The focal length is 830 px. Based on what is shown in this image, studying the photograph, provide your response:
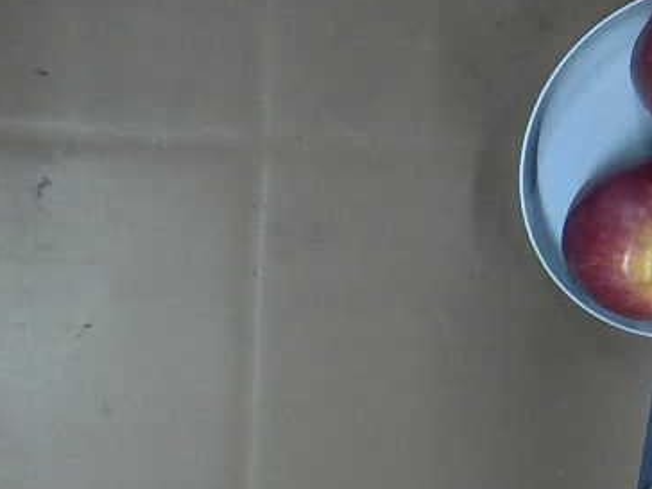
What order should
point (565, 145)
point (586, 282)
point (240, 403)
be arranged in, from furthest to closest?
point (240, 403) > point (565, 145) > point (586, 282)

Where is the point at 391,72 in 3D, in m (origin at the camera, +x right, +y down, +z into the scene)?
(0.034, -0.090, 0.439)

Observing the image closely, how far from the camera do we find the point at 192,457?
481mm

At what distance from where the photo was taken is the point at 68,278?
457 millimetres

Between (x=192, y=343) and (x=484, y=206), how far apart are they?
0.18m

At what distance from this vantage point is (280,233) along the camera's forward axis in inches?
17.90

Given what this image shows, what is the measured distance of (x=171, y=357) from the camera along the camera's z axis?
0.47 metres

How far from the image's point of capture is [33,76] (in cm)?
43.4

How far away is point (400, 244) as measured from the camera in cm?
45.7

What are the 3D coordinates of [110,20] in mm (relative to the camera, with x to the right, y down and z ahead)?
(-112, -116, 430)

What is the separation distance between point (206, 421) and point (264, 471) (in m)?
0.04

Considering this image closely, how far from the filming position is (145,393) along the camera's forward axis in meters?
0.47

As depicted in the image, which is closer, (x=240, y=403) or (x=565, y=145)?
(x=565, y=145)

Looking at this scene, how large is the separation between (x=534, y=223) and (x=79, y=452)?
0.948 ft

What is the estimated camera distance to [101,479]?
18.98 inches

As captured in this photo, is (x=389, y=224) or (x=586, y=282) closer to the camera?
(x=586, y=282)

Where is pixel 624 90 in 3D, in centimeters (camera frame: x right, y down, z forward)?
(15.3, -7.9, 43.9)

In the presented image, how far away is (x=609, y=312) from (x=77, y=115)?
302 millimetres

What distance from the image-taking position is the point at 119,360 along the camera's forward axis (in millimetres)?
468

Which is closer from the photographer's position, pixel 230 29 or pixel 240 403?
pixel 230 29

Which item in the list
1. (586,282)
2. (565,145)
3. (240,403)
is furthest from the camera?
(240,403)

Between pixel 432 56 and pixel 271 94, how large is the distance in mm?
86

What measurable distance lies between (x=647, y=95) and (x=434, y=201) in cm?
11.6
